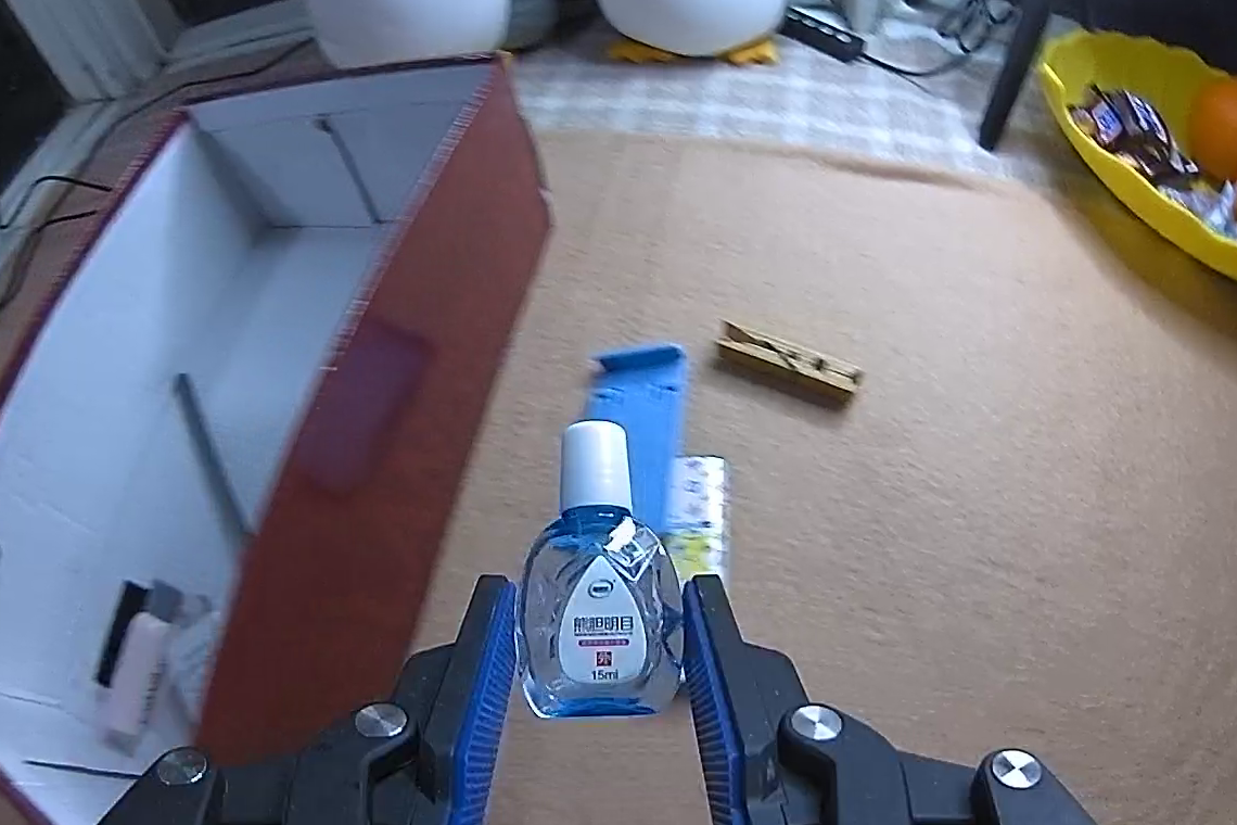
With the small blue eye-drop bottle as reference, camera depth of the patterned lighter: farther.
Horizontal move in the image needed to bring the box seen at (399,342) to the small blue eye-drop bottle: right.
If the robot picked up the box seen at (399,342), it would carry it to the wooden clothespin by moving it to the right in the frame.
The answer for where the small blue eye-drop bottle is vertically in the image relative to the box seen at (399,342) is down.
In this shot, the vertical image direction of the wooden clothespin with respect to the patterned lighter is up.
